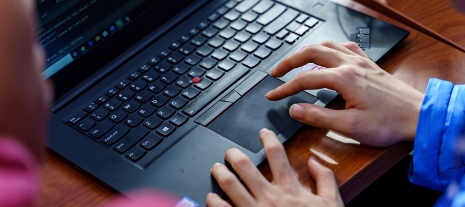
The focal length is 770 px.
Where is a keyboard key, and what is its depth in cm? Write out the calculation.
Pixel: (215, 90)
Opposite edges: (185, 113), (245, 67)
Span in the image = sqrt((245 - 185)**2 + (113 - 67)**2) = 76 px
Actual span ~ 8.6 cm
Depth = focal length * actual span / span in the image = 770 * 8.6 / 76 = 87.1 cm
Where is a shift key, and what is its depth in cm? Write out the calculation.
Pixel: (130, 139)
Opposite edges: (115, 150), (146, 129)
Span in the image = sqrt((146 - 115)**2 + (150 - 129)**2) = 37 px
Actual span ~ 3.9 cm
Depth = focal length * actual span / span in the image = 770 * 3.9 / 37 = 81.2 cm
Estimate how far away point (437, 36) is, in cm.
92.0
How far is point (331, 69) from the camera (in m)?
0.829
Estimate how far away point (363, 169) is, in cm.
77.6
